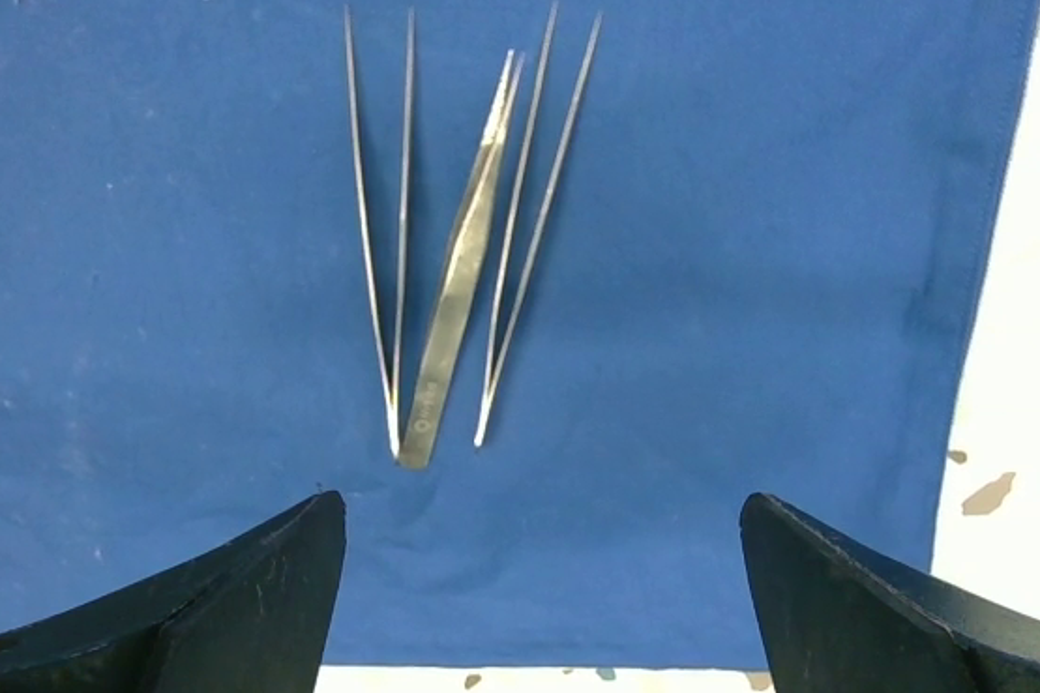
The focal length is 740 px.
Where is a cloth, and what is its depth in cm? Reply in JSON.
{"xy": [748, 313], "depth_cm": 22.6}
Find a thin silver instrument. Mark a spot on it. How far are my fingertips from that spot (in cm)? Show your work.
Where the fingertips would meet: pixel (542, 512), depth ~ 14.9 cm
Thin silver instrument: pixel (473, 223), depth ~ 21.4 cm
Ahead = object depth - fingertip depth = 21.4 - 14.9 = 6.5 cm
Right of the fingertips ~ -2.1 cm
Down from the fingertips ~ -7.6 cm
Distance = sqrt(ahead**2 + right**2 + down**2) = sqrt(6.5**2 + (-2.1)**2 + (-7.6)**2) = 10.2 cm
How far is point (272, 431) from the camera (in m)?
0.246
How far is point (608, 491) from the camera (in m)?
0.254
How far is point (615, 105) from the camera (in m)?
0.204
